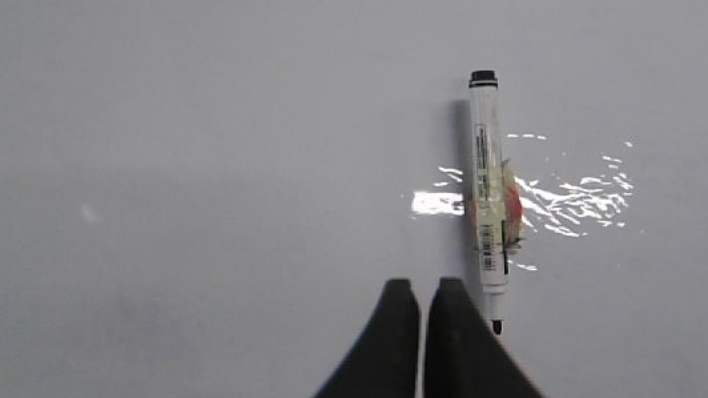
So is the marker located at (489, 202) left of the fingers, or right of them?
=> Right
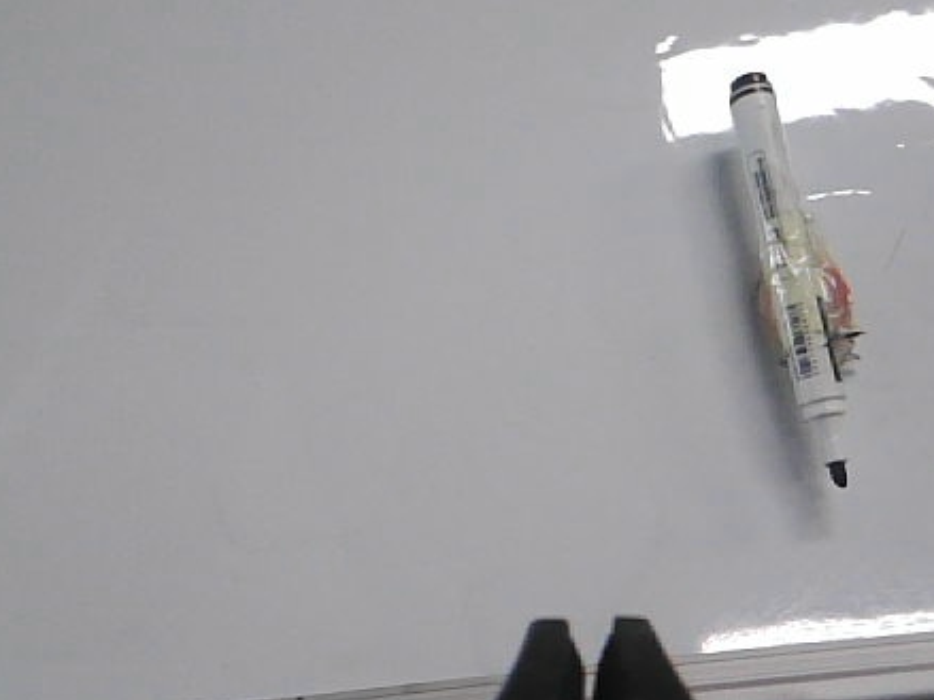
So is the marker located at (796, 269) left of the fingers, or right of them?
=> Right
